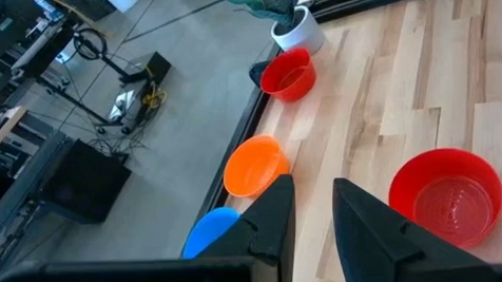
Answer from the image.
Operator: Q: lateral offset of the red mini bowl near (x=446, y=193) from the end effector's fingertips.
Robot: Right 18.7 centimetres
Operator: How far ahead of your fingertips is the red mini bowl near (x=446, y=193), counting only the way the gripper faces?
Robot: 26.9 centimetres
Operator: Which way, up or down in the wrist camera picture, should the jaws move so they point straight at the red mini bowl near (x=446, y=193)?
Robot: Down
